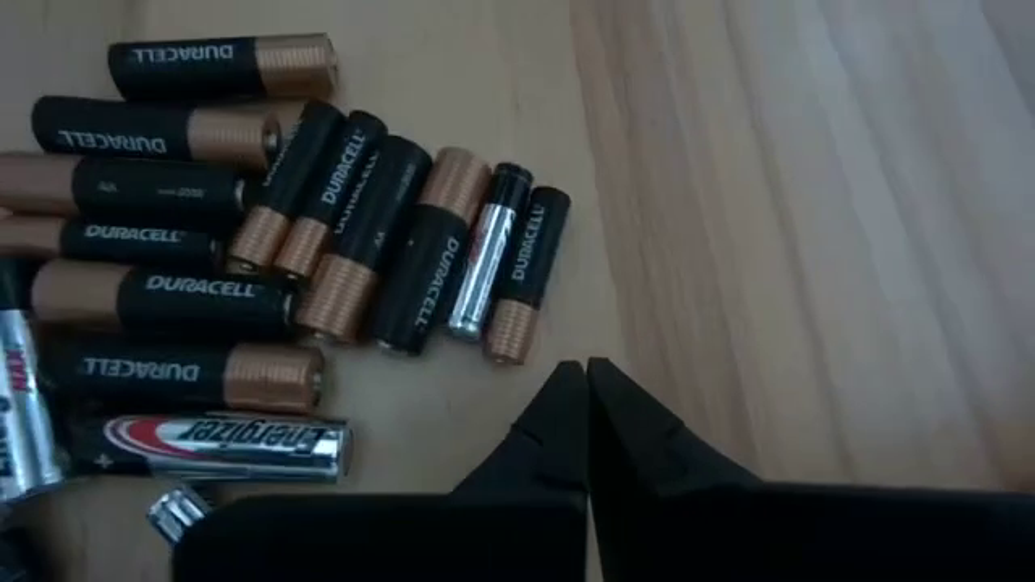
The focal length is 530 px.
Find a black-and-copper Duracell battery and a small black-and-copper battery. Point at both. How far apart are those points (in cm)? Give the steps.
Black-and-copper Duracell battery: at (537, 240), depth ≈ 12.5 cm
Small black-and-copper battery: at (335, 299), depth ≈ 11.1 cm
Offset in the image plane ≈ 4.5 cm
Depth offset = 12.5 - 11.1 = 1.4 cm
Straight-line distance = √(offset in the image plane² + depth offset²) = √(4.5² + 1.4²) = 4.7 cm
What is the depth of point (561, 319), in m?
0.128
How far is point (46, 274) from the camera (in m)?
0.107
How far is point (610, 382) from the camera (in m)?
0.092
